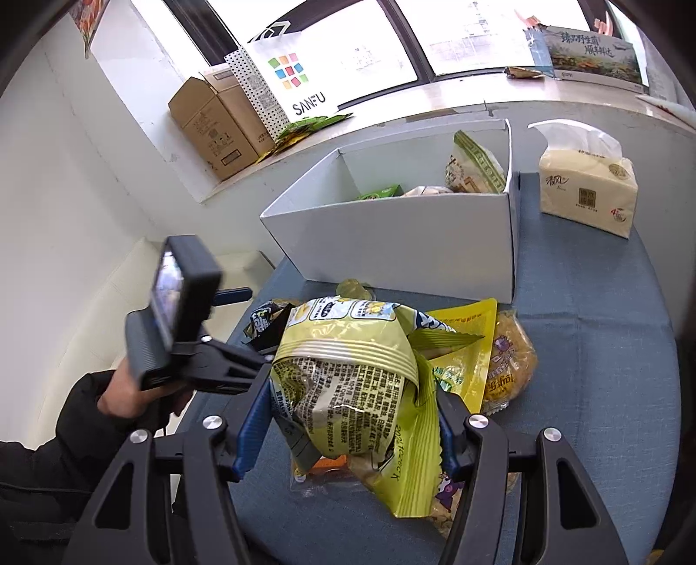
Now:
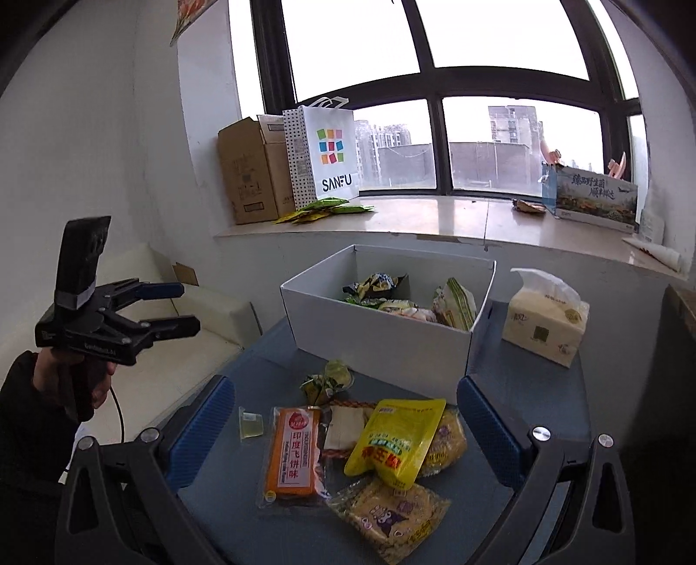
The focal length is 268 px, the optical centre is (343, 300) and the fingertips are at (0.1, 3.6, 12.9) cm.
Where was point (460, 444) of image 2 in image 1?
[528, 358]
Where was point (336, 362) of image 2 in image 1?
[348, 283]
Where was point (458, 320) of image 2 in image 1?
[484, 187]
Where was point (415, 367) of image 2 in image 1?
[445, 262]
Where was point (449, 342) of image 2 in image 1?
[481, 213]
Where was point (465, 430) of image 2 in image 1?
[530, 337]
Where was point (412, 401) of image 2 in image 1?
[453, 309]
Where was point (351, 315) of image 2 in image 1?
[350, 216]
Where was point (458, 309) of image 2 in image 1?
[480, 172]
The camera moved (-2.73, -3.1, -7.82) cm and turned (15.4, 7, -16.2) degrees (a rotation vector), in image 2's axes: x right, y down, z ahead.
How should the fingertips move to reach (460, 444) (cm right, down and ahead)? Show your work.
In image 1: (528, 358)
Lens distortion: too large to triangulate
Estimated depth: about 23.0 cm
Right of the camera: about 12.2 cm
Down from the camera: about 14.9 cm
From the fingertips = (right, down, depth) - fingertips = (12.2, 14.9, 23.0) - (0.1, 3.6, 12.9) = (12.1, 11.3, 10.1) cm
Between the fingers? no
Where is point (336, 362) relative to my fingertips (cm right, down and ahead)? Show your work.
In image 1: (348, 283)
Lens distortion: small
Corrected for the turn = (348, 283) rotated by (-15.4, -7, 16.2) degrees = (309, 352)
Disparity in x = 309 - 336 = -27 px
Pixels from centre = 309 - 343 = -34 px
Depth = (focal length * move right - pixels from centre * move ahead) / disparity = (268 * (-2.73) - (-34) * (-7.82)) / (-27) = (-731.64 - 265.88) / (-27) = -997.52 / (-27) = 36.9 cm
Right of the camera = (x - centre x) * depth / focal length = (336 - 343) * 36.9 / 268 = -1.0 cm
Down from the camera = (y - centre y) * depth / focal length = (362 - 300) * 36.9 / 268 = 8.5 cm
From the fingertips = (right, down, depth) - fingertips = (-1.0, 8.5, 36.9) - (0.1, 3.6, 12.9) = (-1.1, 4.9, 24.0) cm
Between the fingers? no
